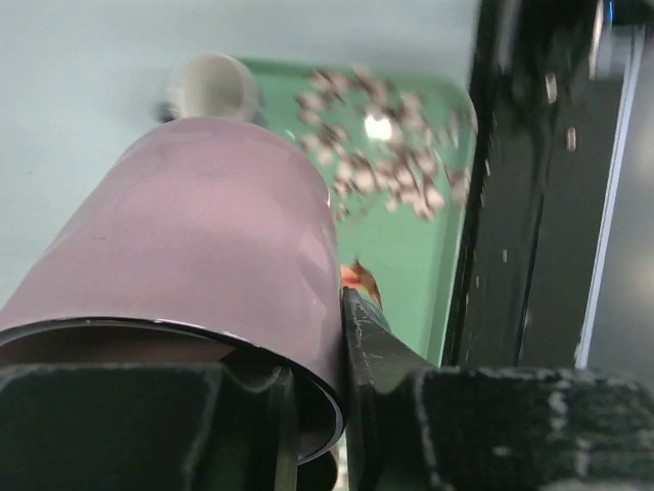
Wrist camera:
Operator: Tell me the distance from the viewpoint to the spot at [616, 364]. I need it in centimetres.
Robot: About 40.4 cm
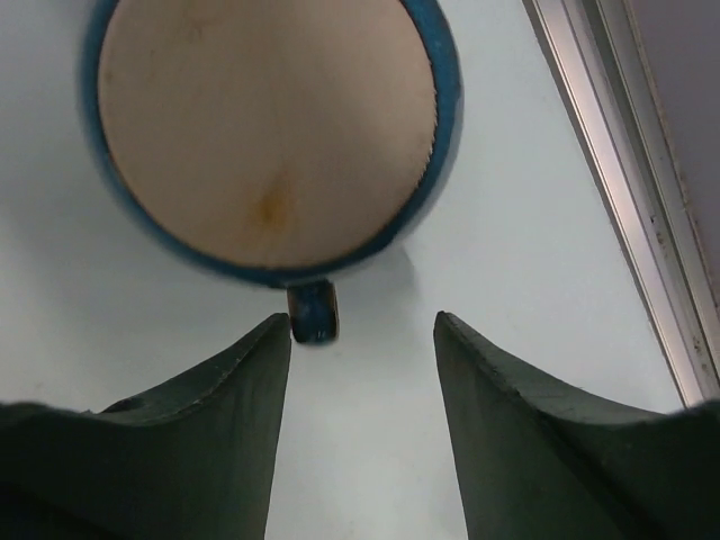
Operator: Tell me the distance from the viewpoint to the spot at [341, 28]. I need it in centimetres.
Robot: About 8.3 cm
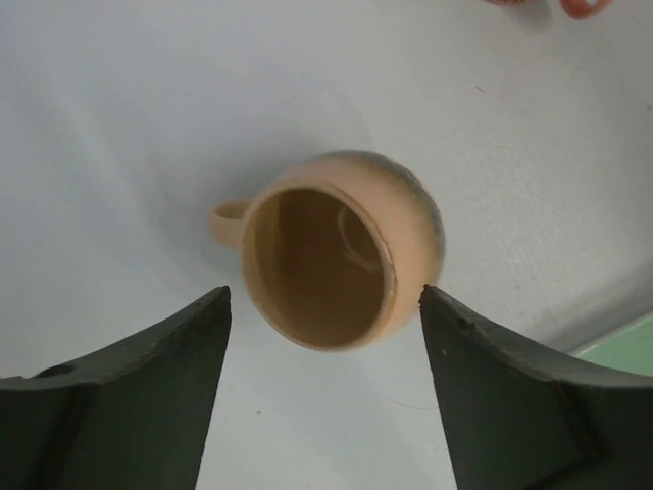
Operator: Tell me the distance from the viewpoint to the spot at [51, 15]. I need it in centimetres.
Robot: About 24.3 cm
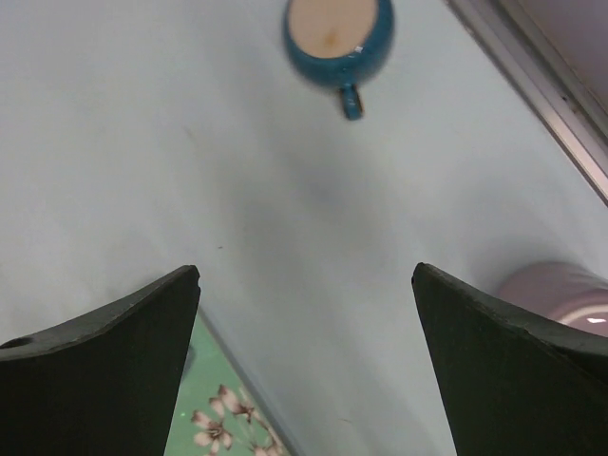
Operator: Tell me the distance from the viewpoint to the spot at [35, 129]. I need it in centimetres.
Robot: About 40.7 cm
